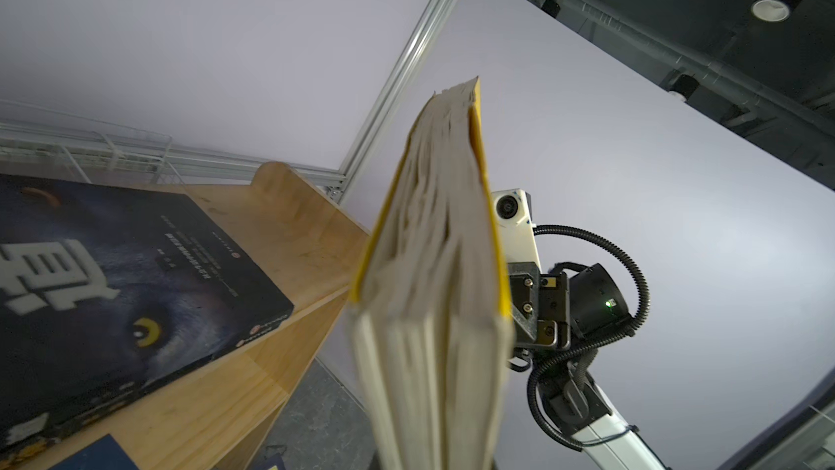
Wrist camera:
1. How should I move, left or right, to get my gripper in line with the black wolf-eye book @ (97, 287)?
left
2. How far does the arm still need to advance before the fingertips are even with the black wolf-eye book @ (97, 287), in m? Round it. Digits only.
0.10
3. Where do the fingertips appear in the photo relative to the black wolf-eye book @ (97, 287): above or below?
below
